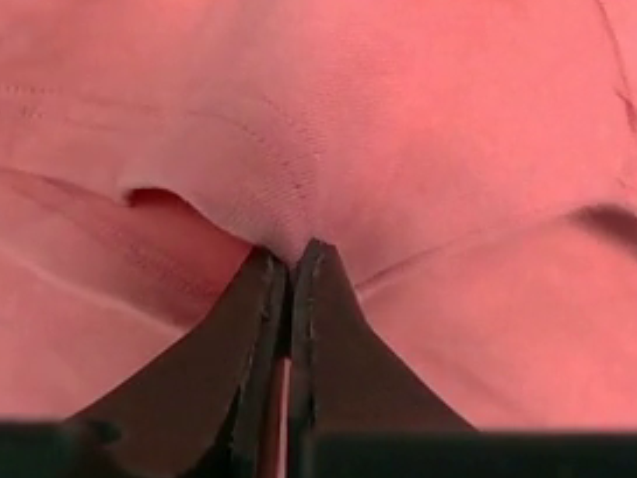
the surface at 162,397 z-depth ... 3.4 in
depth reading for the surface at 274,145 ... 7.8 in
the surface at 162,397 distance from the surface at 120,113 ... 6.2 in
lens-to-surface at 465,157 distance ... 8.6 in
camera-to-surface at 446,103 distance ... 8.5 in
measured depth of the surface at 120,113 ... 9.1 in
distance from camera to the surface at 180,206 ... 9.4 in
